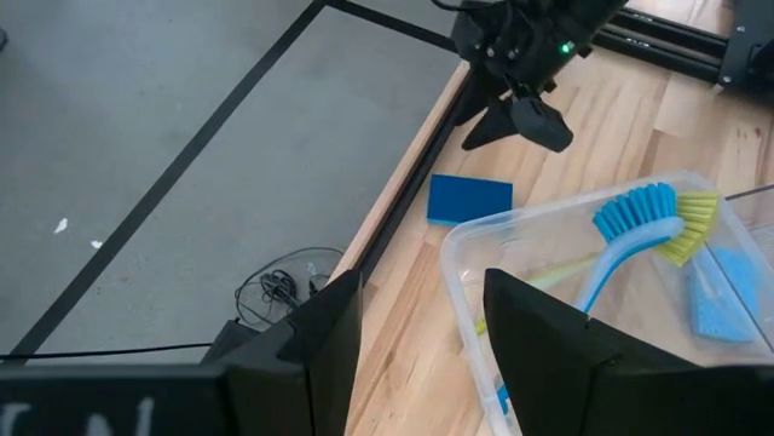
Q: To center the gripper on the blue sponge seen at column 466, row 199, go left or right? Return JSON.
A: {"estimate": "right"}
Q: Measure the sideways offset of the blue-handled brush seen at column 654, row 218 from the jaws. I need it in millimetres. Return JSON. Use signs: + is right.
A: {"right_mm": 206}
Q: Project the fingertip-to-blue sponge seen at column 466, row 199 vector onto the approach axis: how long is it? I need it in millimetres. Return JSON.
A: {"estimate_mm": 380}
Q: How far ahead along the tool axis is the blue-handled brush seen at column 654, row 218 from the TCP? I need it in millimetres. Return JSON.
A: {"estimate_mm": 204}
